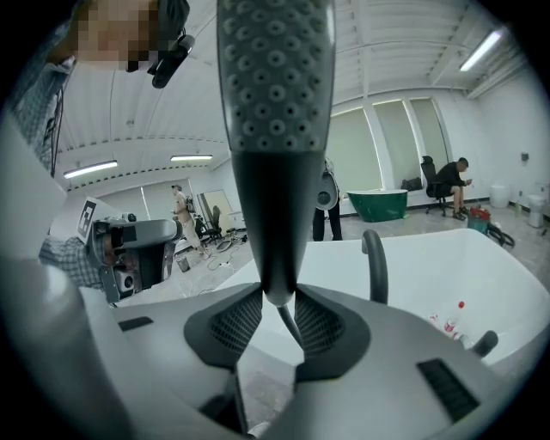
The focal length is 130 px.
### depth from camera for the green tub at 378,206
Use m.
2.16 m

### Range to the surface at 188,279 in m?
2.03 m

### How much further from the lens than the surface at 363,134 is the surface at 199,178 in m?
2.15 m

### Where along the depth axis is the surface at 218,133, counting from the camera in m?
2.87 m

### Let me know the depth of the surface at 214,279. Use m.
1.90 m

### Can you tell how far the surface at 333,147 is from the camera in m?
2.92 m

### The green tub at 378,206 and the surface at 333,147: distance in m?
1.85 m

